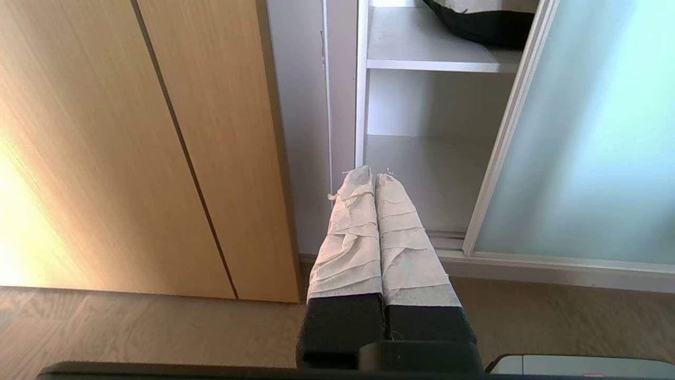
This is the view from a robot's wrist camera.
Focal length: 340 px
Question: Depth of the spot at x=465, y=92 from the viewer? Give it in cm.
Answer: 110.6 cm

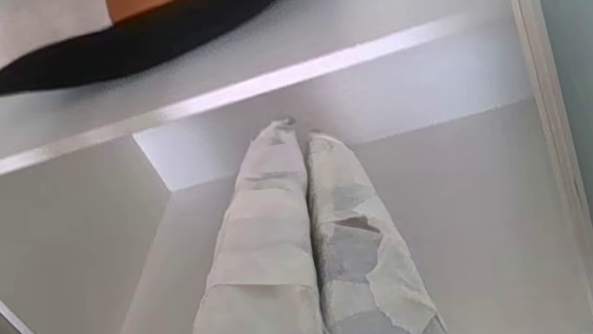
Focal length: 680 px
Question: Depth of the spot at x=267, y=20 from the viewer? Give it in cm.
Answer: 68.3 cm

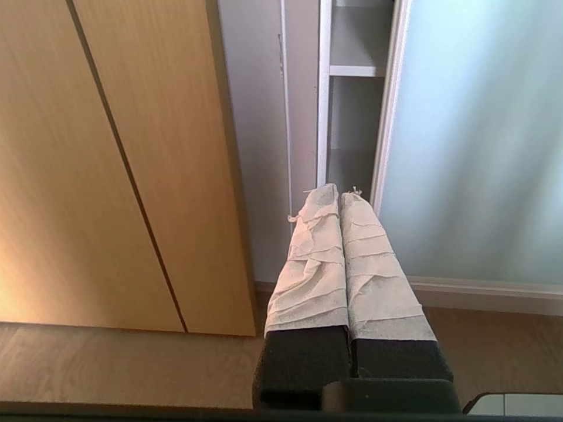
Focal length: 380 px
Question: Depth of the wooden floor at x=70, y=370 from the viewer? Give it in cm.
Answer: 82.2 cm

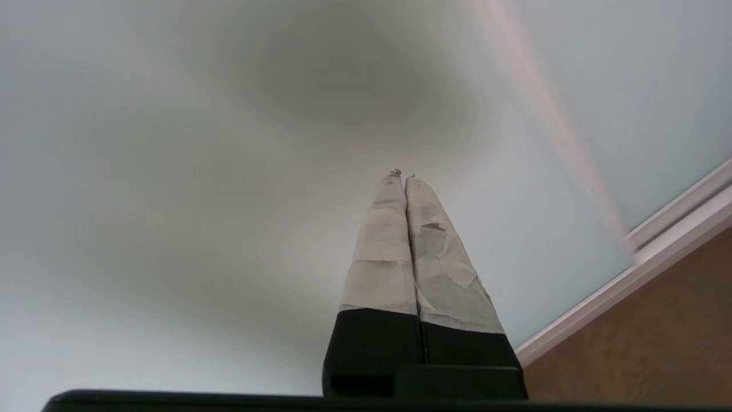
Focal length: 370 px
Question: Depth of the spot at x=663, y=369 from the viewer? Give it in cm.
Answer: 57.7 cm

